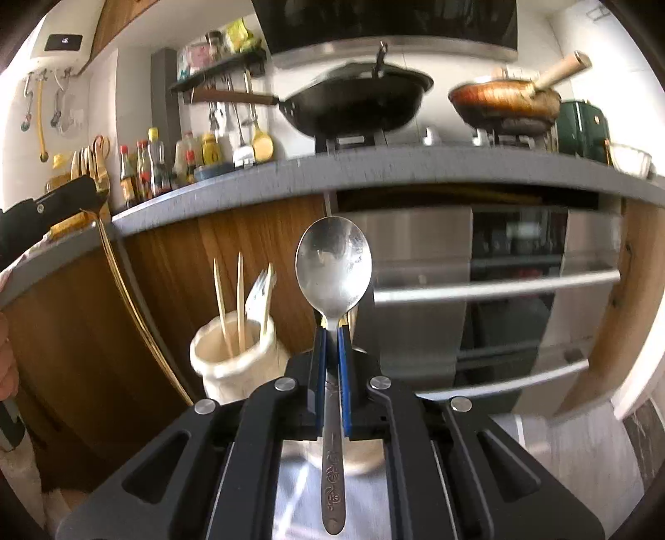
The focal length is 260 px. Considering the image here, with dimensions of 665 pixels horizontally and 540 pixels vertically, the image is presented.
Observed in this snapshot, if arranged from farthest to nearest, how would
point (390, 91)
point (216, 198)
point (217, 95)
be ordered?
point (390, 91) > point (217, 95) > point (216, 198)

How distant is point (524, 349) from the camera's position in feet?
1.24

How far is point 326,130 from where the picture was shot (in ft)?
1.61

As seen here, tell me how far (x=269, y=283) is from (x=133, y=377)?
0.51m

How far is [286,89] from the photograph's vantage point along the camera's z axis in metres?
0.74

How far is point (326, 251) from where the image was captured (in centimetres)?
13.5

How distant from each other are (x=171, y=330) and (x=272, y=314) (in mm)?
291

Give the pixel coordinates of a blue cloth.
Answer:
[290,498]

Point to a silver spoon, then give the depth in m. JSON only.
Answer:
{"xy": [333, 265], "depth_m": 0.134}

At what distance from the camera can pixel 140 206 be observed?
0.36 metres

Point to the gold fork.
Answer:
[125,291]

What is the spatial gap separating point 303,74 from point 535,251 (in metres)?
0.89

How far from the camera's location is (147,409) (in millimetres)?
456

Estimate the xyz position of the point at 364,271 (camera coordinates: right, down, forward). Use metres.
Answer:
(0.018, -0.001, 0.131)

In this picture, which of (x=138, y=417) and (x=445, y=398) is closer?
(x=445, y=398)

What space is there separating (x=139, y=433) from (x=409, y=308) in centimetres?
68.2

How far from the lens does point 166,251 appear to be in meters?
0.42

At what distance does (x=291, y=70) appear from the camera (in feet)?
2.31

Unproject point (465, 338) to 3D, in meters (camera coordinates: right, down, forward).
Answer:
(0.235, 0.114, 0.388)

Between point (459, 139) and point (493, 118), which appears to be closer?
point (493, 118)

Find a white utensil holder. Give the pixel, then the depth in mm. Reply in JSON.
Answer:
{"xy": [232, 365], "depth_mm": 177}
